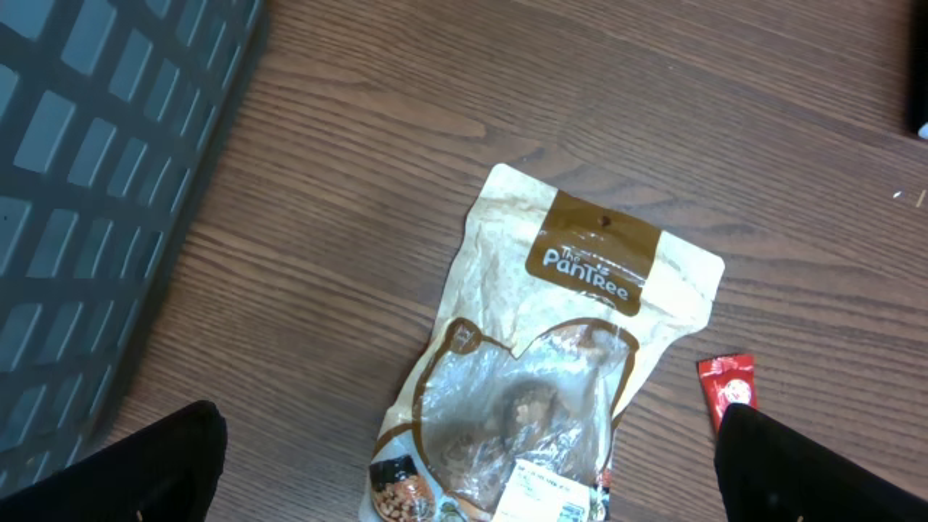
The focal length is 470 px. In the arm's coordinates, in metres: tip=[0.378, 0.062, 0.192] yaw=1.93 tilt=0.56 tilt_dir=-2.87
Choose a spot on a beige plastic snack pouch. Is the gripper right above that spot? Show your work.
Beige plastic snack pouch: pixel (577, 289)
Going straight down, the gripper lands at: (446, 351)
Offset right in the image ≈ 0.075 m
Offset up in the image ≈ 0.037 m
Image right, in the arm's axes = (cos(yaw), sin(yaw)) = (cos(1.93), sin(1.93)) = (-0.352, 0.936)
Image up, in the arm's axes = (-sin(yaw), cos(yaw)) = (-0.936, -0.352)
Move = offset right × image right + offset up × image up = 0.075 × (-0.352, 0.936) + 0.037 × (-0.936, -0.352) = (-0.061, 0.057) m
Goal = tip + move = (0.378, 0.062) + (-0.061, 0.057) = (0.317, 0.119) m
Length of the move = √((-0.061)² + 0.057²) = 0.083 m
Lined up (within 0.02 m)? 0.083 ≥ 0.02, so no
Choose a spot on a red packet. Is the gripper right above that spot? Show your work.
Red packet: pixel (727, 371)
Going straight down, the gripper lands at: (446, 351)
Offset right in the image ≈ 0.177 m
Offset up in the image ≈ -0.013 m
Image right, in the arm's axes = (cos(yaw), sin(yaw)) = (cos(1.93), sin(1.93)) = (-0.352, 0.936)
Image up, in the arm's axes = (-sin(yaw), cos(yaw)) = (-0.936, -0.352)
Move = offset right × image right + offset up × image up = 0.177 × (-0.352, 0.936) + (-0.013) × (-0.936, -0.352) = (-0.050, 0.170) m
Goal = tip + move = (0.378, 0.062) + (-0.050, 0.170) = (0.328, 0.232) m
Length of the move = √((-0.050)² + 0.170²) = 0.177 m
Lined up (within 0.02 m)? 0.177 ≥ 0.02, so no
